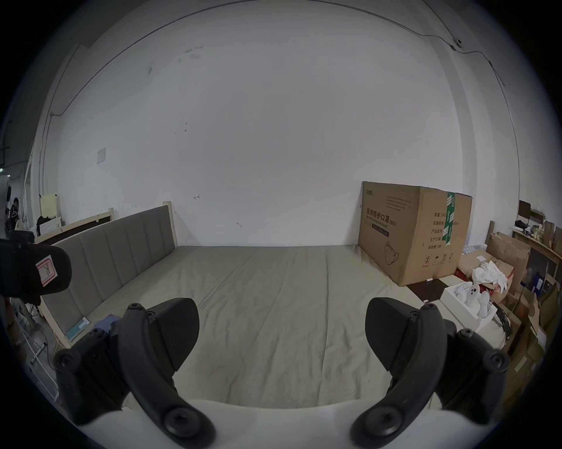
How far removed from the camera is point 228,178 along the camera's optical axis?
44.28 inches

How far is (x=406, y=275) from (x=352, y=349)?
49.3cm

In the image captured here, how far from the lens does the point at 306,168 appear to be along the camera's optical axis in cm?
110.5

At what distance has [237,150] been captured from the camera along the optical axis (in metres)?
1.073

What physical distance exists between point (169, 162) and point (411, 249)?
1684mm

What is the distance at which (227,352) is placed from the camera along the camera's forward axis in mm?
388

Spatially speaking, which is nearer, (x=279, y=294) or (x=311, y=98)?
(x=279, y=294)

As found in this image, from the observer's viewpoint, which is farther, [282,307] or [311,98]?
[311,98]

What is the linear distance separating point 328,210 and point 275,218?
392 millimetres

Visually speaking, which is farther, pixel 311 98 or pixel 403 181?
pixel 403 181

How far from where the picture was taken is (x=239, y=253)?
1111 mm

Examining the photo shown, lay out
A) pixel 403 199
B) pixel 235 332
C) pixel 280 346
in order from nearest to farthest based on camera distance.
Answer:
pixel 280 346 → pixel 235 332 → pixel 403 199

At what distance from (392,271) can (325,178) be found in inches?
29.60

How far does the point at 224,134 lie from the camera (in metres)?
1.040

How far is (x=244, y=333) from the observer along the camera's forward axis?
0.469 metres

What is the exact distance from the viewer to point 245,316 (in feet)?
1.804

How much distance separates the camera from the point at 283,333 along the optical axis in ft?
1.558

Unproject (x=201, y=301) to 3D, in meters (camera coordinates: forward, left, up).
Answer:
(0.612, 0.338, -0.327)

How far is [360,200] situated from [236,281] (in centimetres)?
102.1

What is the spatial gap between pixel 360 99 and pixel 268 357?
159.2cm

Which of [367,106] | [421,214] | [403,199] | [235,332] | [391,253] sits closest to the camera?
[235,332]

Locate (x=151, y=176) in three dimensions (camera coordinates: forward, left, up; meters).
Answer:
(1.106, 1.111, 0.416)

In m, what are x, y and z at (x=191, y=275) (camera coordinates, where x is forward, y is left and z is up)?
(0.806, 0.493, -0.280)
